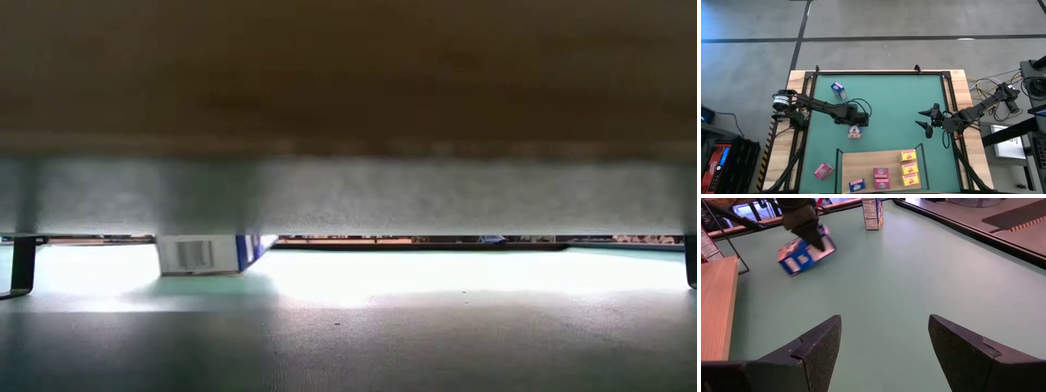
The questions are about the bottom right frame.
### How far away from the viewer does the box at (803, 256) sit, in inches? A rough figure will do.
15

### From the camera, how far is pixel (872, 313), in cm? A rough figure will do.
30

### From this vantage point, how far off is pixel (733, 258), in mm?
391

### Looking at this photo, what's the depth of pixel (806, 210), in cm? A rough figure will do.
32

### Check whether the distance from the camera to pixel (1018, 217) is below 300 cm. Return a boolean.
True

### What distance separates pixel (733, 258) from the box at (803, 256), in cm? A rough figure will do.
16

